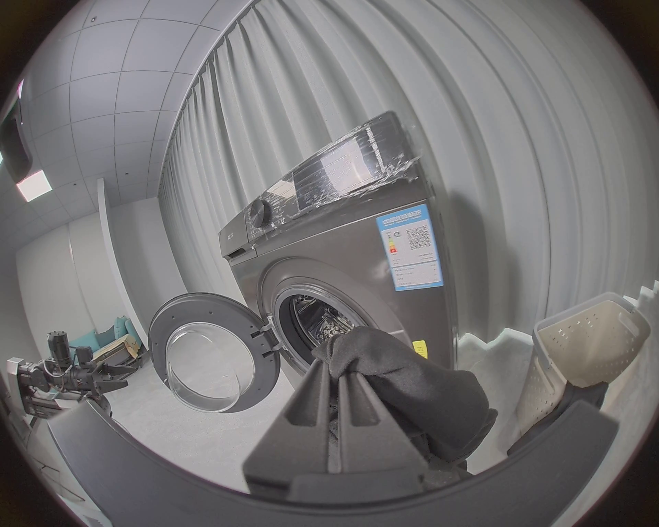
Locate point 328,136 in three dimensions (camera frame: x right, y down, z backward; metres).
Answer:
(-0.003, -0.632, -0.771)

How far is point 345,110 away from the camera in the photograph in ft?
2.07

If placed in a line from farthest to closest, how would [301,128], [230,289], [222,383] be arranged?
[230,289], [301,128], [222,383]

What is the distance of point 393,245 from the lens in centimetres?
23.0

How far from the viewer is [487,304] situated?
0.59 m

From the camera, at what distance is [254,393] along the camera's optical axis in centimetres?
49.7

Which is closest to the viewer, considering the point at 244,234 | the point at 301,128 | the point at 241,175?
the point at 244,234

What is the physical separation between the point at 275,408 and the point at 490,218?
49.85 inches

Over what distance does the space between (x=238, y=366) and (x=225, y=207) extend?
1255 millimetres

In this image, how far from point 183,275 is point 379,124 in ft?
13.15

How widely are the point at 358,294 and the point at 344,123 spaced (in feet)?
2.43

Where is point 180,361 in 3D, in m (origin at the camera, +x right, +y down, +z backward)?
(-0.479, 0.315, -0.420)

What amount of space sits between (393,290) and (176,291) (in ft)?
12.93

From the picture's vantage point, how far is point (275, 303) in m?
0.46

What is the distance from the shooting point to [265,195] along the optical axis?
0.34 metres

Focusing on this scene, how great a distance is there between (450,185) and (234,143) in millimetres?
1348

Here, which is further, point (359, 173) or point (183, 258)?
point (183, 258)

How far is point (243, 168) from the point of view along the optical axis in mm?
1061

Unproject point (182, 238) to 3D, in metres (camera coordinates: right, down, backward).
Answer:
(-2.263, -0.373, -2.254)

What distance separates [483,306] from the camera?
608mm

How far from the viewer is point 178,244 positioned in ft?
8.26

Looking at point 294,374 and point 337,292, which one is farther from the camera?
point 294,374

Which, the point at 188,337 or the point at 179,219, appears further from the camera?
the point at 179,219
